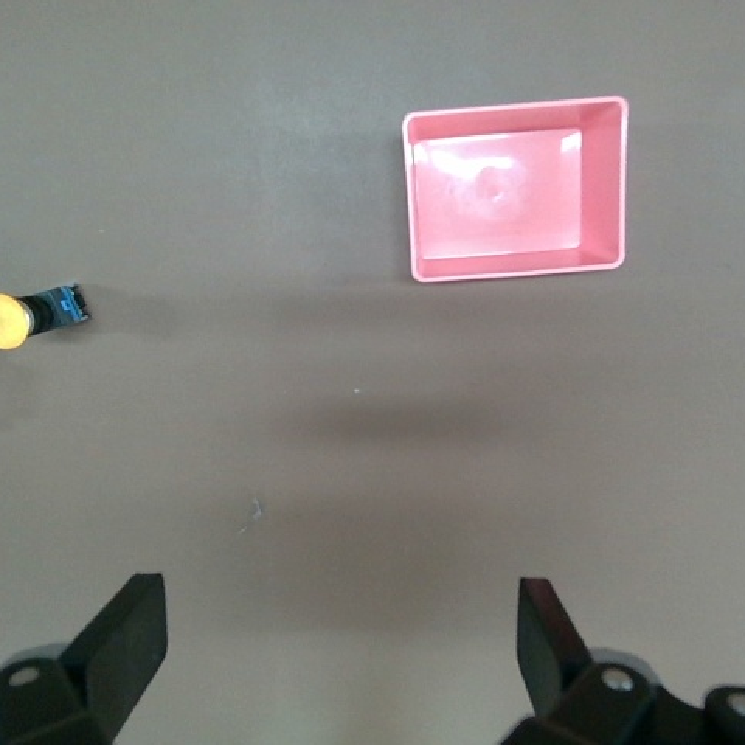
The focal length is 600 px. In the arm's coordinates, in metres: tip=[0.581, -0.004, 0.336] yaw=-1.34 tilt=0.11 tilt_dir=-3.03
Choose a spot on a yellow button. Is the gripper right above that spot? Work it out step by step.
Yellow button: at (2, 318)
Spot straight below the gripper: (375, 353)
Offset right in the picture ~ -0.253 m
Offset up in the picture ~ 0.043 m
Picture right, in the arm's axes = (cos(yaw), sin(yaw)) = (cos(-1.34), sin(-1.34)) = (0.229, -0.973)
Picture up, in the arm's axes = (-sin(yaw), cos(yaw)) = (0.973, 0.229)
Move = offset right * picture right + offset up * picture up = -0.253 * (0.229, -0.973) + 0.043 * (0.973, 0.229) = (-0.016, 0.256) m
New position = tip + move = (0.581, -0.004) + (-0.016, 0.256) = (0.565, 0.252) m
Length of the move = sqrt((-0.016)**2 + 0.256**2) = 0.256 m
Lined up (within 0.02 m)? 0.256 >= 0.02, so no
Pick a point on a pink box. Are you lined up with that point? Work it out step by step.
Pink box: at (516, 187)
Spot straight below the gripper: (375, 353)
Offset right in the picture ~ 0.110 m
Offset up in the picture ~ 0.129 m
Picture right, in the arm's axes = (cos(yaw), sin(yaw)) = (cos(-1.34), sin(-1.34)) = (0.229, -0.973)
Picture up, in the arm's axes = (-sin(yaw), cos(yaw)) = (0.973, 0.229)
Move = offset right * picture right + offset up * picture up = 0.110 * (0.229, -0.973) + 0.129 * (0.973, 0.229) = (0.151, -0.077) m
New position = tip + move = (0.581, -0.004) + (0.151, -0.077) = (0.732, -0.081) m
Length of the move = sqrt(0.151**2 + (-0.077)**2) = 0.169 m
Lined up (within 0.02 m)? 0.169 >= 0.02, so no
